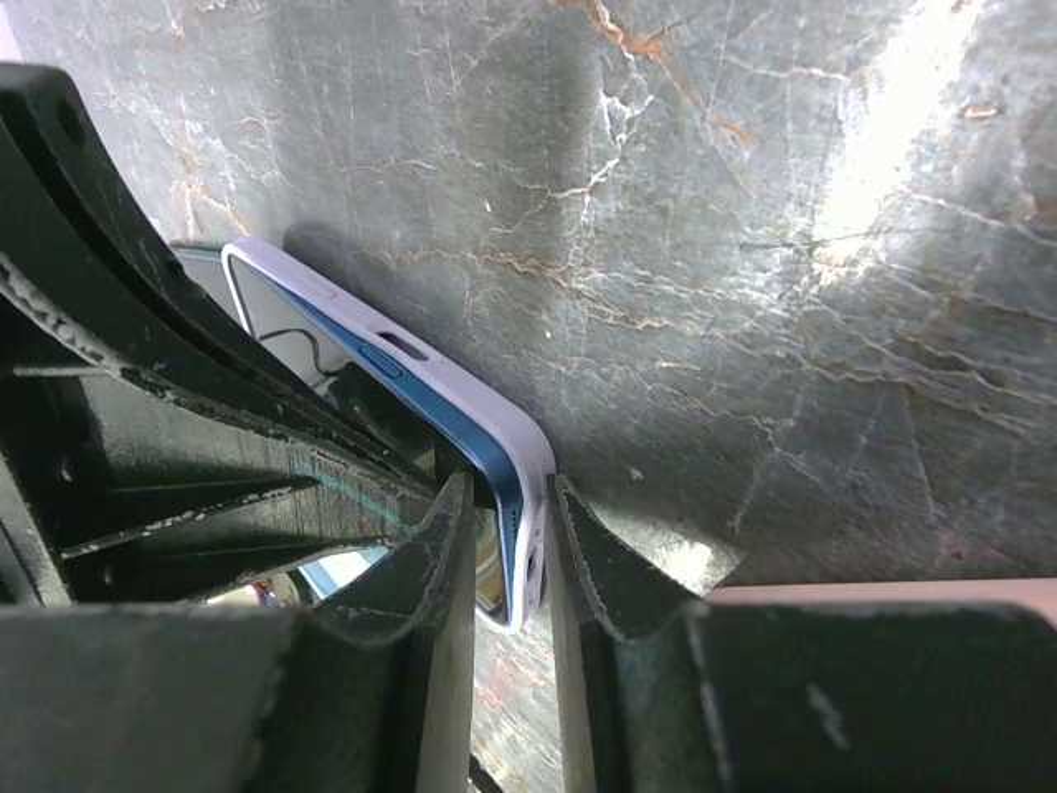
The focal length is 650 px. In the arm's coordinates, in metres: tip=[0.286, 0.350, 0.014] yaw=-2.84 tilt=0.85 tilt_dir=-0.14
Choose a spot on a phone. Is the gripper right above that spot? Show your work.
Phone: pixel (492, 433)
Where the gripper would land: (517, 488)
Error right in the picture ~ -0.007 m
Error up in the picture ~ 0.013 m
Picture right, in the arm's axes = (cos(yaw), sin(yaw)) = (cos(-2.84), sin(-2.84)) = (-0.955, -0.297)
Picture up, in the arm's axes = (-sin(yaw), cos(yaw)) = (0.297, -0.955)
Move = error right * picture right + error up * picture up = -0.007 * (-0.955, -0.297) + 0.013 * (0.297, -0.955) = (0.011, -0.010) m
New position = tip + move = (0.286, 0.350) + (0.011, -0.010) = (0.297, 0.340) m
Length of the move = sqrt(0.011**2 + (-0.010)**2) = 0.015 m
Lined up (within 0.02 m)? 0.015 < 0.02, so yes
